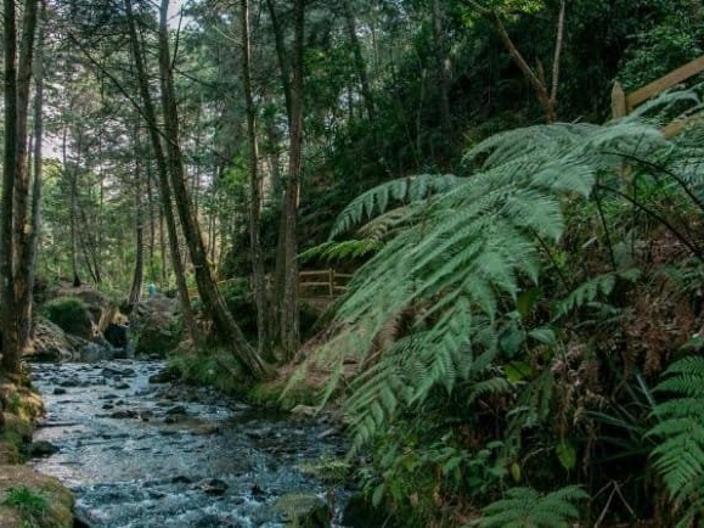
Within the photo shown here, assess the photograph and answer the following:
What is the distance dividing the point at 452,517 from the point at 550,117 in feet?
26.6

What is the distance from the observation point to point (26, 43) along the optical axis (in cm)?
1109

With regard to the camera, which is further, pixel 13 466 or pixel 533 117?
pixel 533 117

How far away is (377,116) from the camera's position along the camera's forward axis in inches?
826

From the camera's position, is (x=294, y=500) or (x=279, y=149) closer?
(x=294, y=500)

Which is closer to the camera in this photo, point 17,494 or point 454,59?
point 17,494

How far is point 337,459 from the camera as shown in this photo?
6.83m

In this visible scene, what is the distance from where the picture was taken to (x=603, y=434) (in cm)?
215

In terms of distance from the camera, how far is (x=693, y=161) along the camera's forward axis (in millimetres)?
2188

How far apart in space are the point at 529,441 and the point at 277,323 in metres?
12.2

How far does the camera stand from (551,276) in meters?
2.56

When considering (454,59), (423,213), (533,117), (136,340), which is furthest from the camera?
(136,340)

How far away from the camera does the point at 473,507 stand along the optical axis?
8.75 ft

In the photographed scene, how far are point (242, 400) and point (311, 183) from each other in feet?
51.4

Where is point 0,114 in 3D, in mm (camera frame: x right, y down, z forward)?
(-17601, -7457, 31311)

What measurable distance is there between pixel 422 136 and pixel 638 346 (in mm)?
18070

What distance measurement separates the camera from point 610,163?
166 centimetres

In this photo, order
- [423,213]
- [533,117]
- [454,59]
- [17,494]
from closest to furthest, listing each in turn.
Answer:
1. [423,213]
2. [17,494]
3. [533,117]
4. [454,59]

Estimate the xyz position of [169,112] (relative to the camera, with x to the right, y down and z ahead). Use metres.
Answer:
(-3.59, -2.98, 12.40)

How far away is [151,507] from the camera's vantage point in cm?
596

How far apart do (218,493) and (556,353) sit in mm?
5031

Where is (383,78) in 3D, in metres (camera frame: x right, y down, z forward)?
(1.28, -7.60, 26.13)

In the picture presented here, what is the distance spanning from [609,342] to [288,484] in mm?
5087
